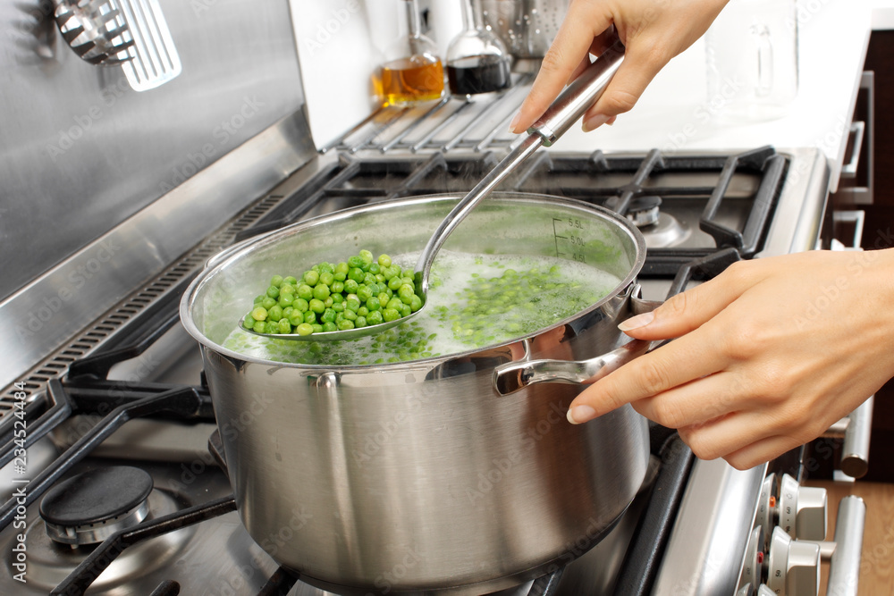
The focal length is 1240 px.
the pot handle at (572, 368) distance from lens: 61.3 centimetres
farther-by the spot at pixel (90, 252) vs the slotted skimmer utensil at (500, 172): 18.0 centimetres
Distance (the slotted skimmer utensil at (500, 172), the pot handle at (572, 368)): 21.5 centimetres
